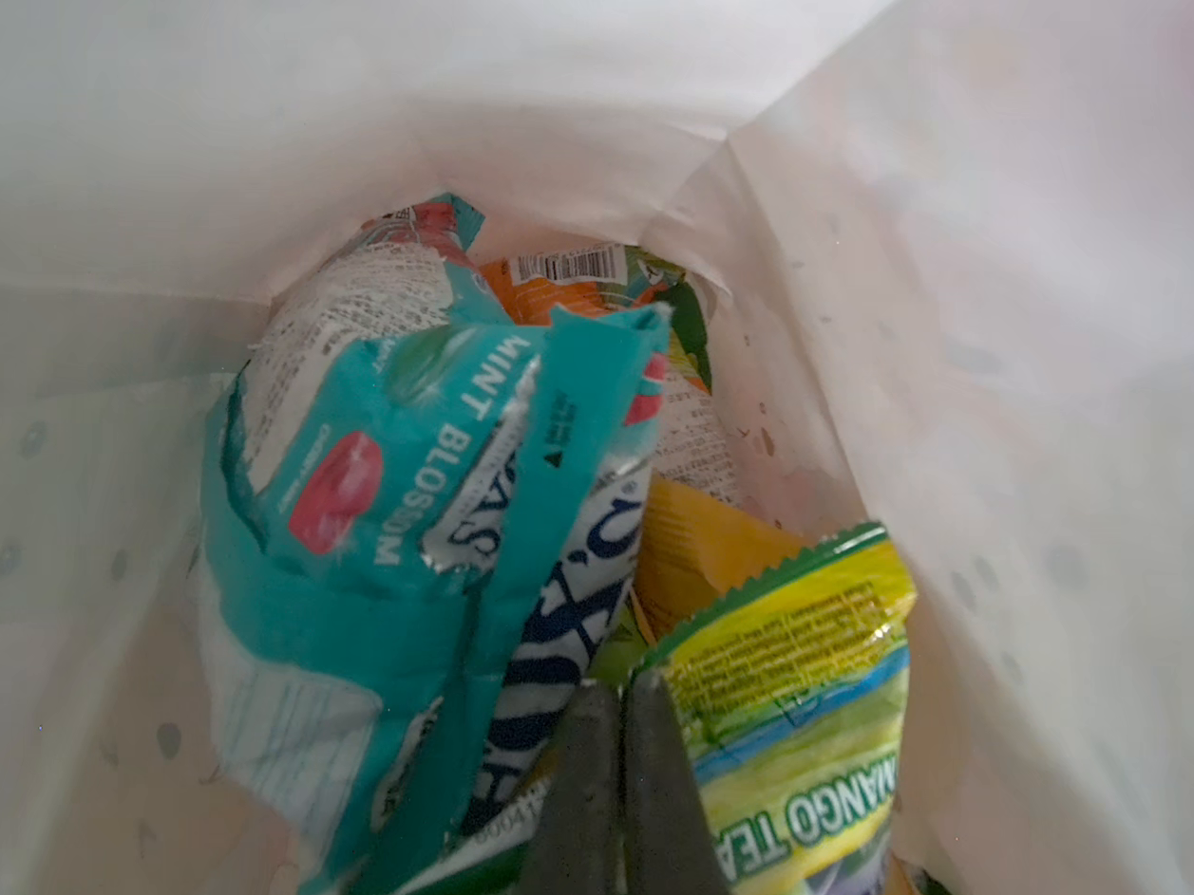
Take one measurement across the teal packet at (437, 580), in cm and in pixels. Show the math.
True size ≈ 6.9 cm
Edge pixels: (207, 458), (589, 661)
Apparent size = √((589 - 207)² + (661 - 458)²) = 433 px
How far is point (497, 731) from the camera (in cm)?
9.6
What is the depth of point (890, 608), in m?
0.098
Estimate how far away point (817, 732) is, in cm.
9.5
